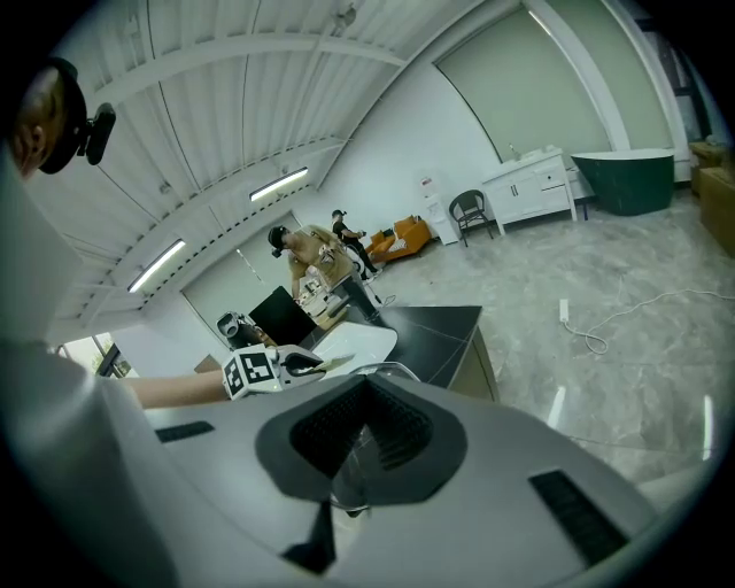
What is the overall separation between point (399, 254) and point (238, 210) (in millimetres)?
3688

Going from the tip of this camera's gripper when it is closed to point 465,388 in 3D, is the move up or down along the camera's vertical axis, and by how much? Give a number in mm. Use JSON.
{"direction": "down", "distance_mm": 195}

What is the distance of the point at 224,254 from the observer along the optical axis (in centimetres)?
353.8

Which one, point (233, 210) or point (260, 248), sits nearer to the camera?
point (233, 210)

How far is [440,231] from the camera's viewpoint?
9.347 feet

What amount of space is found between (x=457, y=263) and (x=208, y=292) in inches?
209.97

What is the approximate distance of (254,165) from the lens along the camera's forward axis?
7.176 ft

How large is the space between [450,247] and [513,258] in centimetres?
129.0

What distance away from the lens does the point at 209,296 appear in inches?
134.72

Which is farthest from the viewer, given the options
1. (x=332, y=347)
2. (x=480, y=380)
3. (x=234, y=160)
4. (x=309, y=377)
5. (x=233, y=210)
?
(x=233, y=210)

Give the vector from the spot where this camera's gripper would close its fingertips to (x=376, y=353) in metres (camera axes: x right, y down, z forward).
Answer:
(0.032, 0.128, 0.372)

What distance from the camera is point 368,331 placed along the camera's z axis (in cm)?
61.4

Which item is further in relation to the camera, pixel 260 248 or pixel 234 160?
pixel 260 248

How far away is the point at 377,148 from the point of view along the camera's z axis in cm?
281.2

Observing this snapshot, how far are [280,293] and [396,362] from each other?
1.295m

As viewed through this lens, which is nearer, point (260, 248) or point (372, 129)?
point (372, 129)

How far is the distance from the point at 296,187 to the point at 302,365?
17.084ft

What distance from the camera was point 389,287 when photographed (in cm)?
294.6

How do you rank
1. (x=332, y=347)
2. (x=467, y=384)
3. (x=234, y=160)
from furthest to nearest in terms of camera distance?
(x=234, y=160) → (x=332, y=347) → (x=467, y=384)

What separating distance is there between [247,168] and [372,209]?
2.727 meters

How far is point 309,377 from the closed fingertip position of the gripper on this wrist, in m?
0.280

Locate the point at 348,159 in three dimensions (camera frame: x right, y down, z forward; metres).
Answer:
(-0.426, -2.956, 3.356)

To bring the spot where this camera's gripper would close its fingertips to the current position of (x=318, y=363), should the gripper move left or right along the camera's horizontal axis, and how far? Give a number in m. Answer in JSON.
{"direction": "left", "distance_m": 0.104}

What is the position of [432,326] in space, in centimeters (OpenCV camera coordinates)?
(16.8, 9.5, 42.7)

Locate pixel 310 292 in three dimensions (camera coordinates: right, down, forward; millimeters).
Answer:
(-1625, 67, 4818)

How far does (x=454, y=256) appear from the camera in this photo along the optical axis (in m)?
2.417

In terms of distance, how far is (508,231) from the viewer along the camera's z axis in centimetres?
197.1
